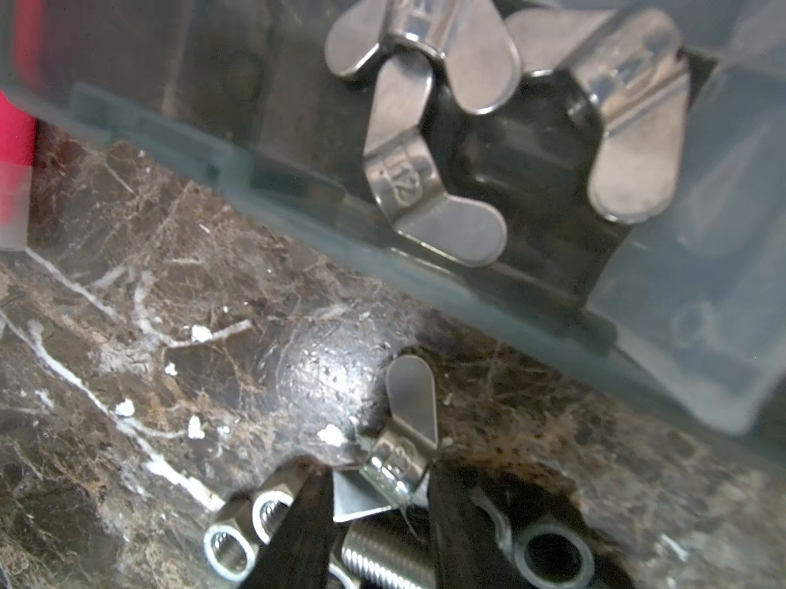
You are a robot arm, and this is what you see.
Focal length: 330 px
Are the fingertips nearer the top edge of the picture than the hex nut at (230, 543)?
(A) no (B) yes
(B)
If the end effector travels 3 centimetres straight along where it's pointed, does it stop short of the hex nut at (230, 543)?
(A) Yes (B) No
(B)
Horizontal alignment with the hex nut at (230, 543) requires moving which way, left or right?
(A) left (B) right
(A)
